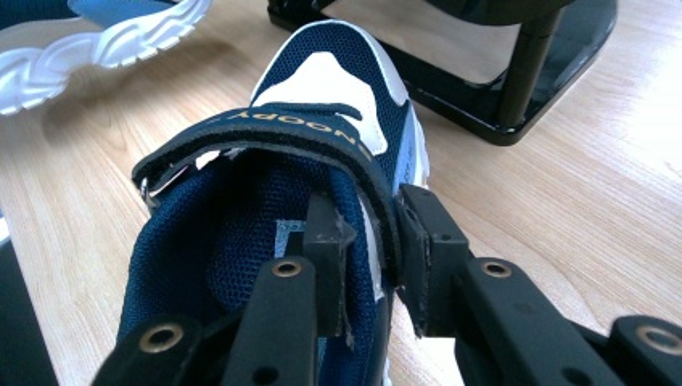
Between the lettered strap @ (x=274, y=134) and the point at (x=234, y=82), the one lying at greater depth is the point at (x=234, y=82).
In camera coordinates, the point at (x=595, y=291) has a depth of 17.4 centimetres.
Relative to the camera, the point at (x=84, y=113) sits at a depth of 32.1 centimetres.
